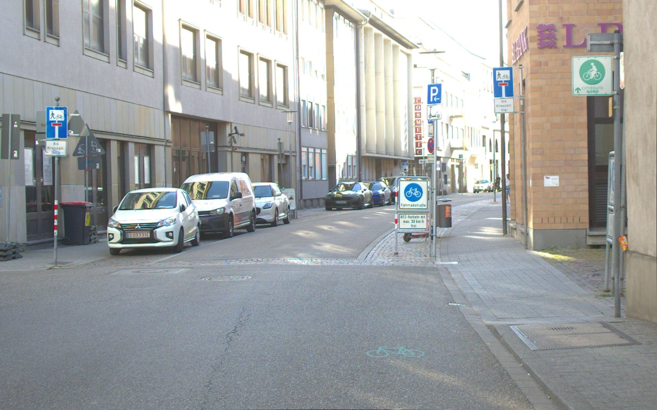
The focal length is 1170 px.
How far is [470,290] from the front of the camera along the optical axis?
652 inches

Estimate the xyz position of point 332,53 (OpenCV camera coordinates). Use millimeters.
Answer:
(318, -8039, 64212)

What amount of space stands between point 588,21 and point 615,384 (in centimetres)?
1608

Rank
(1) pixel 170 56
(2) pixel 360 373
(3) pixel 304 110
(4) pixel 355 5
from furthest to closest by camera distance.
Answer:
(4) pixel 355 5 → (3) pixel 304 110 → (1) pixel 170 56 → (2) pixel 360 373

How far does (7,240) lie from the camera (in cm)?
2480

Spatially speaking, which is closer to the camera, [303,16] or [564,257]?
[564,257]

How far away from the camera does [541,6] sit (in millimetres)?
23512

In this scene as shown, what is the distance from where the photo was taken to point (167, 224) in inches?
1028

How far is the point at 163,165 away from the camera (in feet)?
125

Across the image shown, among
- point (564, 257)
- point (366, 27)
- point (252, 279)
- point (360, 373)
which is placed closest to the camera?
point (360, 373)

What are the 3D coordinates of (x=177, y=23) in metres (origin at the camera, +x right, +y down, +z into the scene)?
(-4.99, -5.94, 39.38)

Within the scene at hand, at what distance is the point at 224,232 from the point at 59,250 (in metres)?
6.54

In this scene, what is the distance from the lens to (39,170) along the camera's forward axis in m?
27.1

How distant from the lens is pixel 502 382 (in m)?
8.87

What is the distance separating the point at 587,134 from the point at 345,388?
15.9 m

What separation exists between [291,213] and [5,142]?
51.9ft

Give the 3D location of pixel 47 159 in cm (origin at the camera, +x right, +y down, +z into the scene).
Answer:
(-659, -98, 2769)

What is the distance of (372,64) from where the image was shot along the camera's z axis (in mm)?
75189

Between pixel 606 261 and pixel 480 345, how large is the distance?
10.4 metres

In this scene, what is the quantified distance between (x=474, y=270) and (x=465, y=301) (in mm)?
4781

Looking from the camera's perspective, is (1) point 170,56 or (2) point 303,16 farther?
(2) point 303,16

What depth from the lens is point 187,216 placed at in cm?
2655

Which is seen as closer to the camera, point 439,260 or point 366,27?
point 439,260
